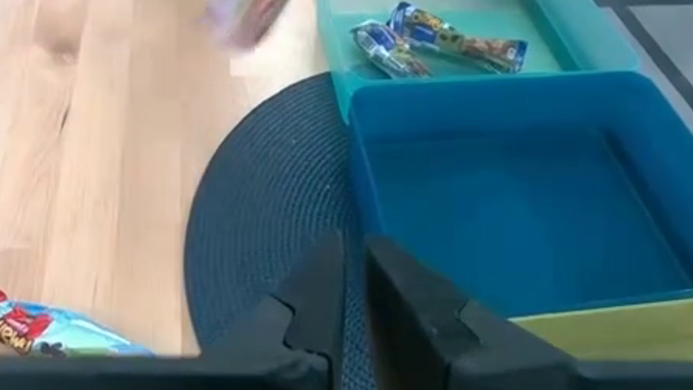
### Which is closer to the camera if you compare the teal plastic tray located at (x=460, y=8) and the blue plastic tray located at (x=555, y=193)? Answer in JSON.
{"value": "blue plastic tray"}

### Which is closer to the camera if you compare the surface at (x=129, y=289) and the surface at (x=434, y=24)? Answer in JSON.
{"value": "surface at (x=129, y=289)"}

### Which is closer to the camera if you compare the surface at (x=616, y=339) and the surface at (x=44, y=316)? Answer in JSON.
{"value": "surface at (x=44, y=316)"}

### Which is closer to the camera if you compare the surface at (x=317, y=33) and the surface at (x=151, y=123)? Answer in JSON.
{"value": "surface at (x=151, y=123)"}

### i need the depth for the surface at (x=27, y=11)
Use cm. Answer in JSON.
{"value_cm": 49}

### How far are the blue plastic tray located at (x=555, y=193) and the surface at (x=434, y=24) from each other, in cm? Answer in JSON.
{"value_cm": 20}

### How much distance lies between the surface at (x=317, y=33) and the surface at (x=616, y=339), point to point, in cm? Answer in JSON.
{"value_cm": 38}

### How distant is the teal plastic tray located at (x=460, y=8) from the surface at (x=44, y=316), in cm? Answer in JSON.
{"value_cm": 51}

